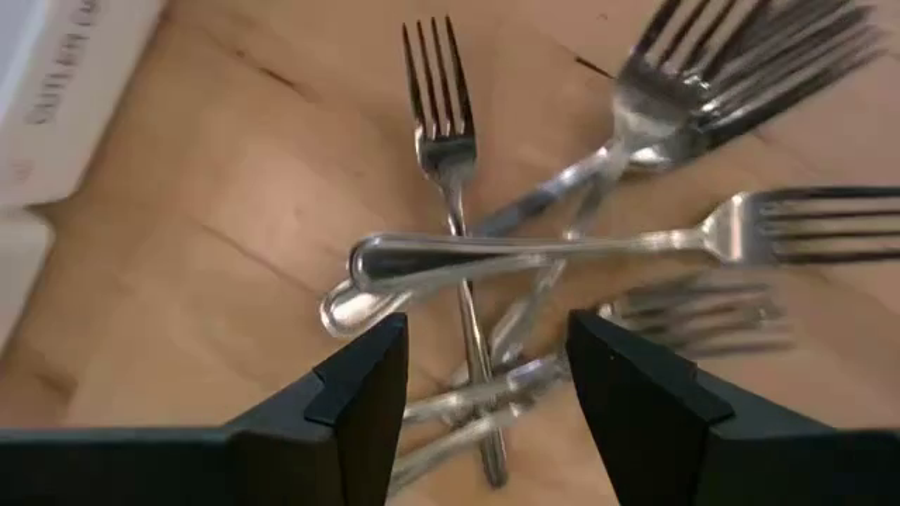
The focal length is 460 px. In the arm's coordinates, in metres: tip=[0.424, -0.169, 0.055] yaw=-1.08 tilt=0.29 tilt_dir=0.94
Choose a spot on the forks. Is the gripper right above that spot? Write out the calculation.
Forks: pixel (564, 253)
Spot straight below the gripper: (499, 288)
Offset right in the image ≈ 0.022 m
Offset up in the image ≈ 0.014 m
Image right, in the arm's axes = (cos(yaw), sin(yaw)) = (cos(-1.08), sin(-1.08)) = (0.471, -0.882)
Image up, in the arm's axes = (-sin(yaw), cos(yaw)) = (0.882, 0.471)
Move = offset right × image right + offset up × image up = 0.022 × (0.471, -0.882) + 0.014 × (0.882, 0.471) = (0.023, -0.013) m
Target = tip + move = (0.424, -0.169) + (0.023, -0.013) = (0.447, -0.182) m
Distance to move = √(0.023² + (-0.013)²) = 0.026 m
Lined up (within 0.02 m)? 0.026 ≥ 0.02, so no
